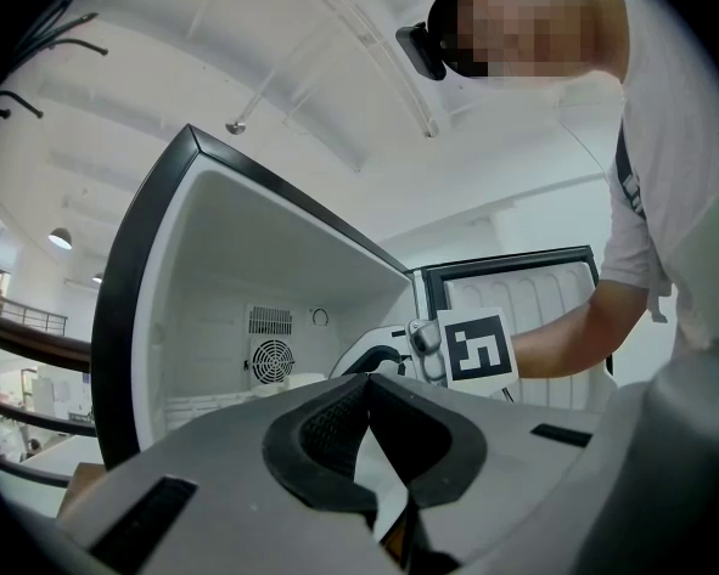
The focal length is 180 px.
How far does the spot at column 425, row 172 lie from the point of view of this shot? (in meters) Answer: 2.298 m or so.
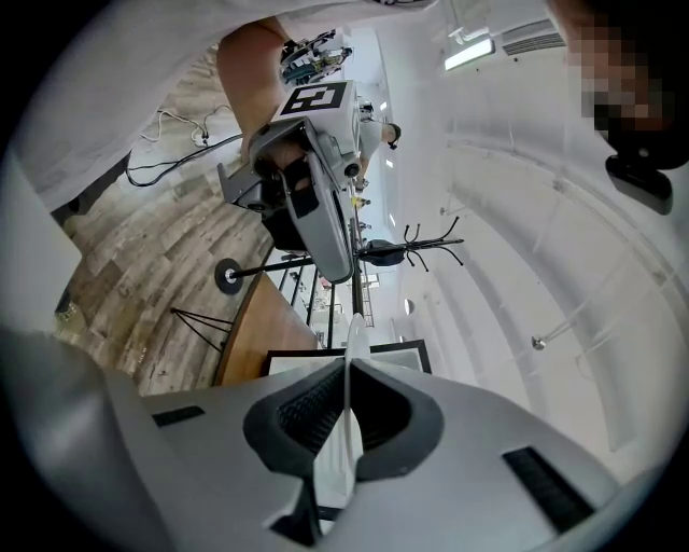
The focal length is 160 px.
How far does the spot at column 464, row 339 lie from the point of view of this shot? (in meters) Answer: 3.880 m or so.
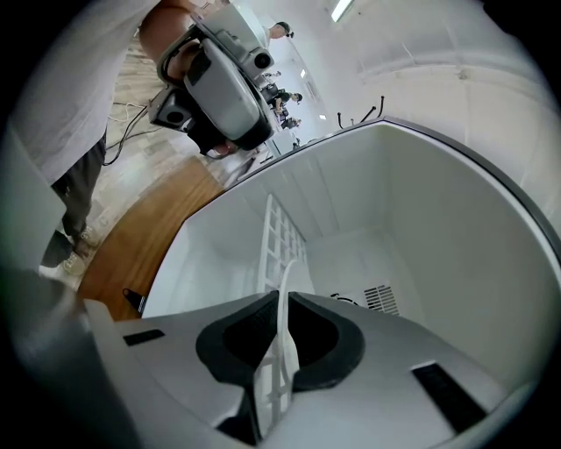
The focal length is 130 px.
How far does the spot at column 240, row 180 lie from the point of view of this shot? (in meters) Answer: 0.227 m or so.
